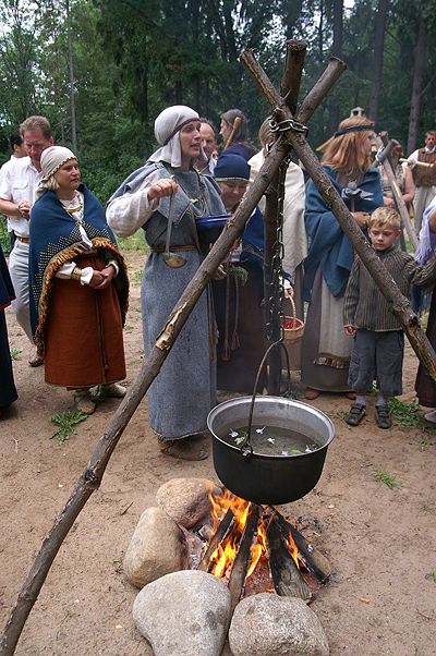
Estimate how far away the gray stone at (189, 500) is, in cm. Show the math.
Opposite edges: (173, 519), (211, 481)
Physical size: about 31.9 cm
Size in pixels = sqrt((211 - 173)^2 + (519 - 481)^2) = 54 px
Focal length: about 480 px
Distance from the camera = focal length * physical size / size in pixels = 480 * 31.9 / 54 = 283.6 cm
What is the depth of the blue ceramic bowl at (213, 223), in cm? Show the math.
Opposite edges: (195, 220), (231, 216)
Physical size: about 22.9 cm
Size in pixels = sqrt((231 - 195)^2 + (220 - 216)^2) = 36 px
Distance from the camera = focal length * physical size / size in pixels = 480 * 22.9 / 36 = 305.3 cm
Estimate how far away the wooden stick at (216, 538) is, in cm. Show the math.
Opposite edges: (232, 512), (201, 570)
Physical size: about 34.2 cm
Size in pixels = sqrt((232 - 201)^2 + (570 - 512)^2) = 66 px
Distance from the camera = focal length * physical size / size in pixels = 480 * 34.2 / 66 = 248.7 cm
